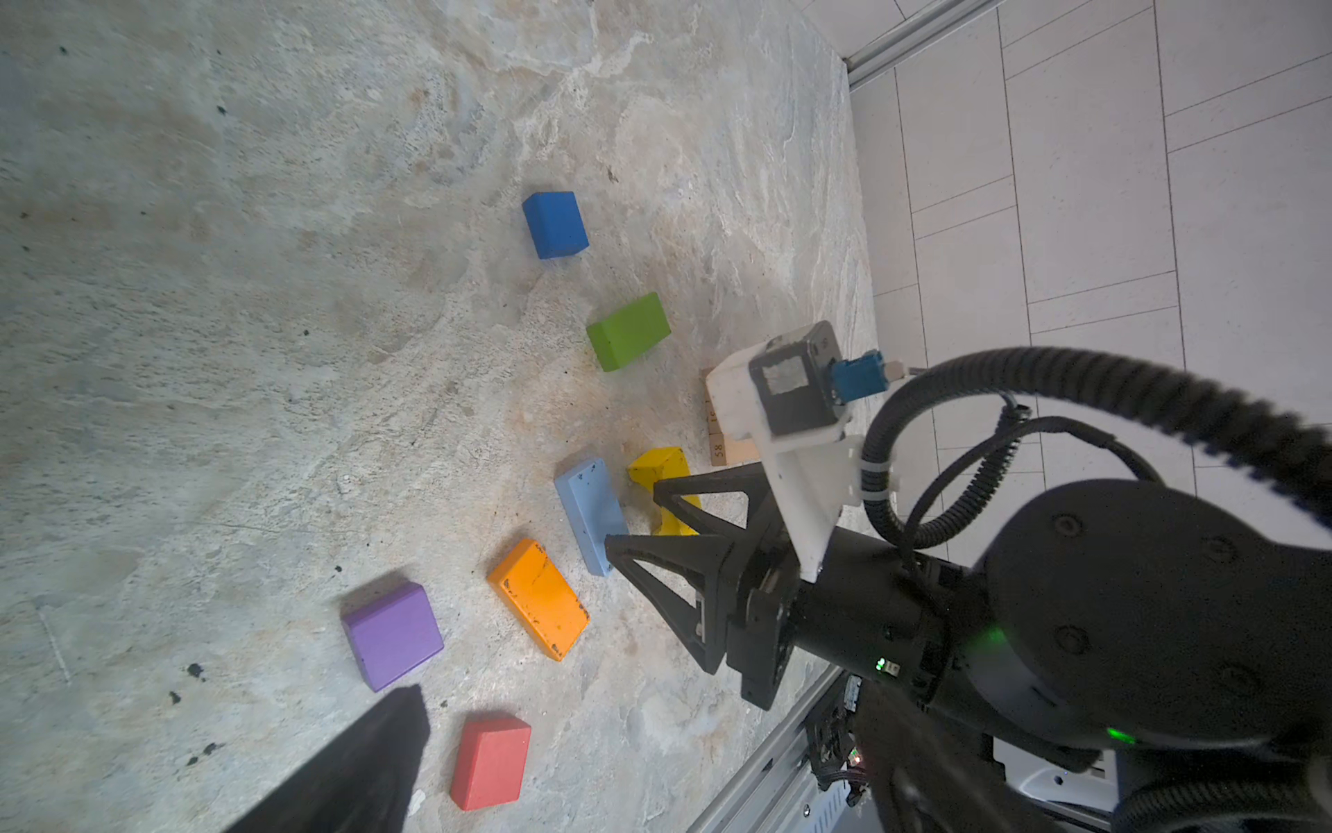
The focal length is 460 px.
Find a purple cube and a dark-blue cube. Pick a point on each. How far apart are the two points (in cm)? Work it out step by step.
Purple cube: pixel (395, 637), depth ≈ 19.2 cm
Dark-blue cube: pixel (557, 230), depth ≈ 26.8 cm
Difference across the image ≈ 19.7 cm
Depth difference = 26.8 - 19.2 = 7.6 cm
Total distance = sqrt(difference across the image^2 + depth difference^2) = sqrt(19.7^2 + 7.6^2) = 21.1 cm
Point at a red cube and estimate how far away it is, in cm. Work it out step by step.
Position in the image: (492, 753)
Edge pixels: (458, 757), (524, 770)
Span in the image = sqrt((524 - 458)^2 + (770 - 757)^2) = 67 px
Real span ≈ 3.3 cm
Depth = focal length * real span / span in the image = 460 * 3.3 / 67 = 22.7 cm
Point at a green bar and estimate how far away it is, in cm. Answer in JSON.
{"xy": [626, 334], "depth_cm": 30.1}
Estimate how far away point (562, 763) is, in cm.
26.3
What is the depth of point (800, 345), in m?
0.177
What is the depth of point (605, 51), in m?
0.325
